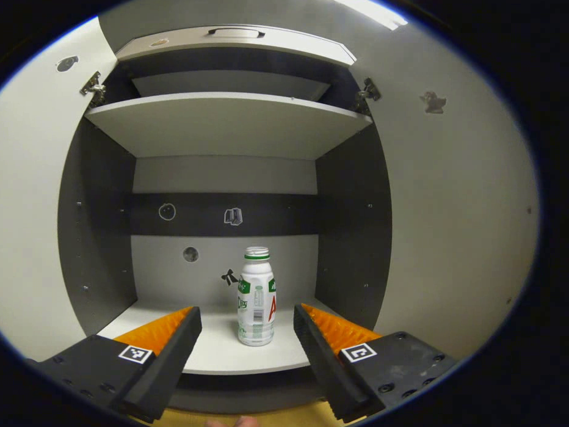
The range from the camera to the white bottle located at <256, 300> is 0.28 meters.
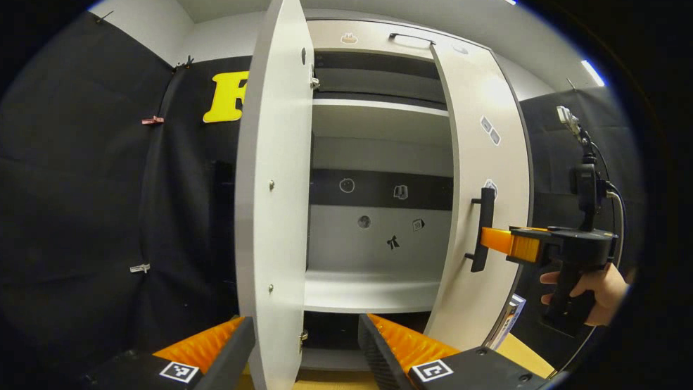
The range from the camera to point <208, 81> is 0.80 meters.
